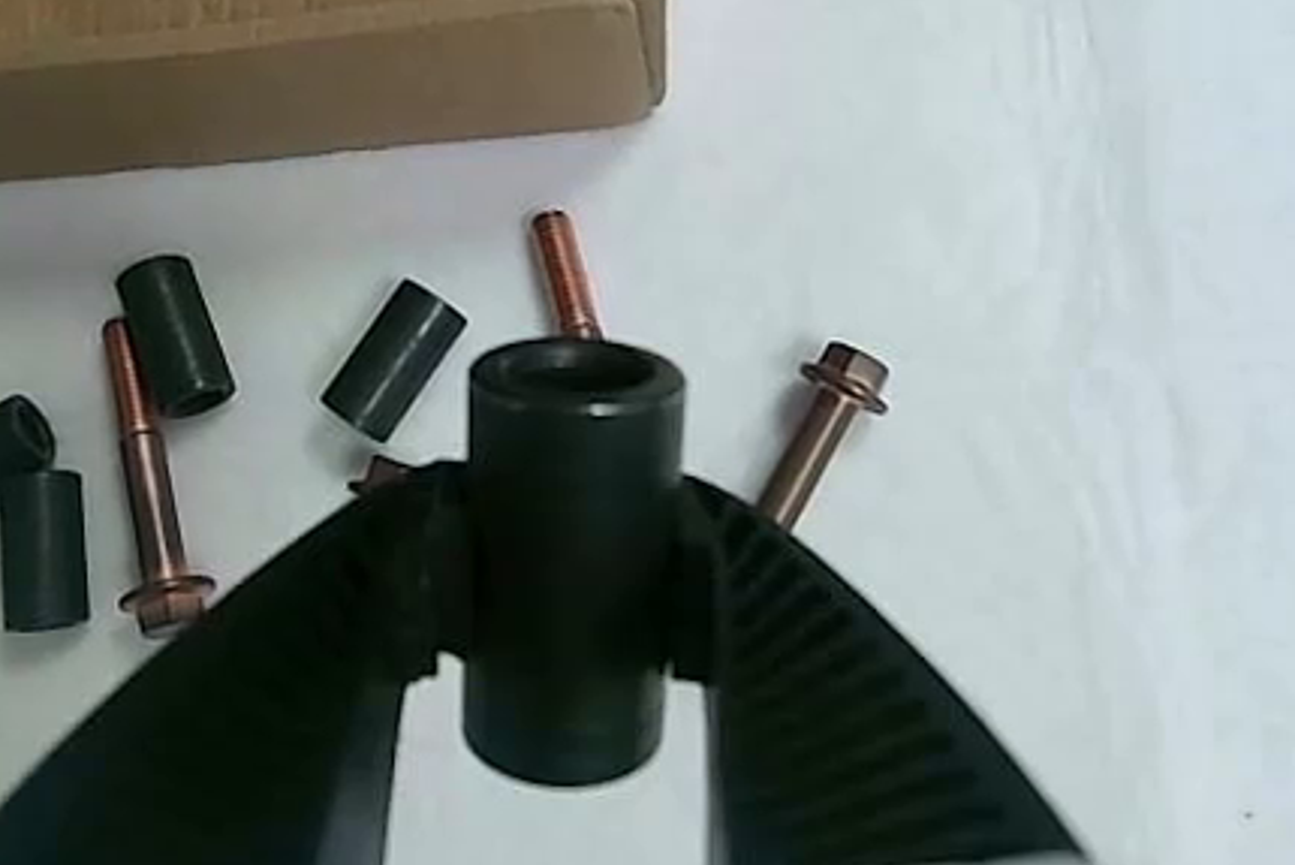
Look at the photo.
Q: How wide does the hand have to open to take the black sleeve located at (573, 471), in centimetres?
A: 2.0 cm
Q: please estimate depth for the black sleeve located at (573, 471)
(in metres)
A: 0.125 m
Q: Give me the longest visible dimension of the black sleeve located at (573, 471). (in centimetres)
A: 4.4 cm
